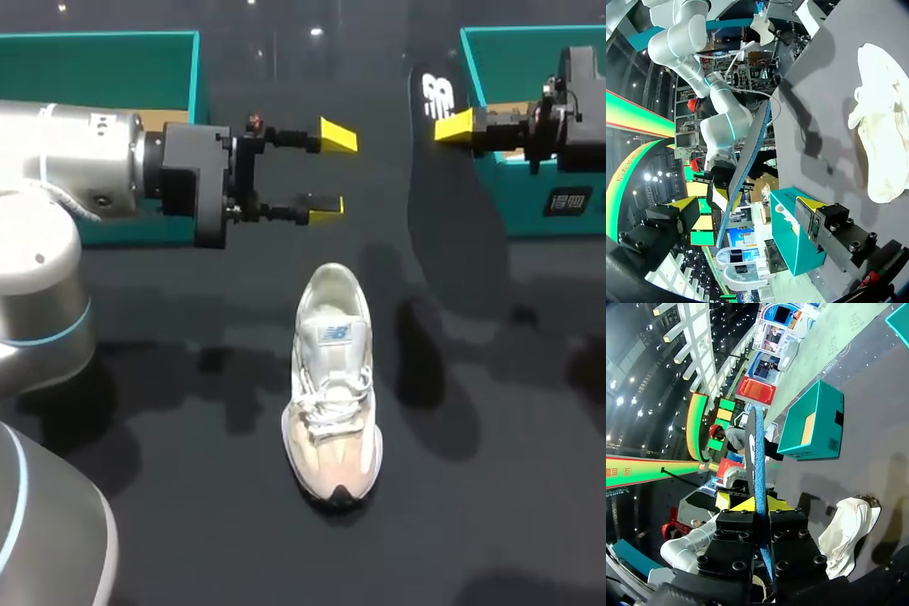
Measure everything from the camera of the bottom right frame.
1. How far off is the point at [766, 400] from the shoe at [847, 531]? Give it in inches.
Somewhere around 301.6 inches.
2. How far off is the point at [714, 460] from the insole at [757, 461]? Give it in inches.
Somewhere around 325.1 inches.
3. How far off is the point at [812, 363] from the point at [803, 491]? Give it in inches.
Somewhere around 145.3 inches.
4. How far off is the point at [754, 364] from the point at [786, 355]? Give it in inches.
Somewhere around 103.6 inches.
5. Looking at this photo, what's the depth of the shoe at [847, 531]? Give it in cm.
The camera is 21.5 centimeters from the shoe at [847, 531].
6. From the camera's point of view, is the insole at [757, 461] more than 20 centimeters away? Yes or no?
no
